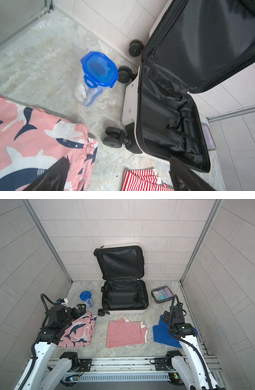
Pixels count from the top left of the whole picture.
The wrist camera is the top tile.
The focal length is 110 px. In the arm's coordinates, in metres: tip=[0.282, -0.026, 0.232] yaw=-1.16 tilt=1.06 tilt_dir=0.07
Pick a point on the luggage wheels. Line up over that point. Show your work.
Luggage wheels: at (113, 137)
Spot straight below the gripper: (74, 163)
Error right in the picture ≈ 0.094 m
Error up in the picture ≈ 0.060 m
Picture right, in the arm's axes = (cos(yaw), sin(yaw)) = (cos(-1.16), sin(-1.16)) = (0.399, -0.917)
Picture up, in the arm's axes = (-sin(yaw), cos(yaw)) = (0.917, 0.399)
Move = error right × picture right + error up × picture up = 0.094 × (0.399, -0.917) + 0.060 × (0.917, 0.399) = (0.093, -0.062) m
Goal = tip + move = (0.282, -0.026) + (0.093, -0.062) = (0.375, -0.088) m
Distance to move = √(0.093² + (-0.062)²) = 0.112 m
Lined up to begin with (within 0.02 m)? 0.112 ≥ 0.02, so no
